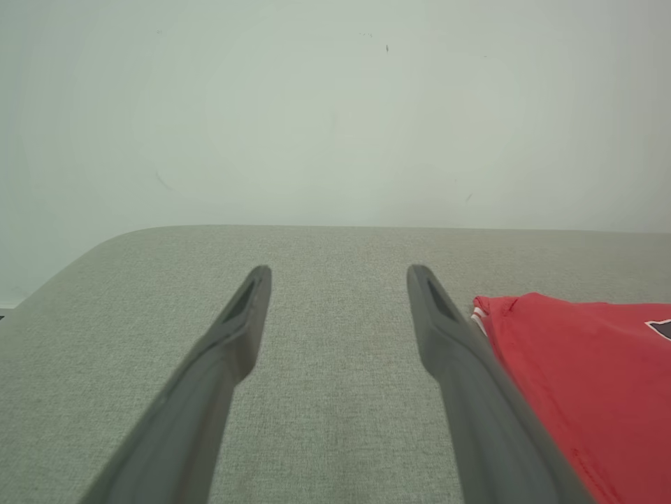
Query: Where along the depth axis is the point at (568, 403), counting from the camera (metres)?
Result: 0.204
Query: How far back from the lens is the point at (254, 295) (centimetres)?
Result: 9.4
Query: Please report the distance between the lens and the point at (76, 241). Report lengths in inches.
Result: 27.2
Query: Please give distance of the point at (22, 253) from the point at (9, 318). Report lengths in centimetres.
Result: 51.1
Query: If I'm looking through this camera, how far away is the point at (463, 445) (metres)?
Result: 0.066
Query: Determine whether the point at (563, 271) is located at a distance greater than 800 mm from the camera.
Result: No
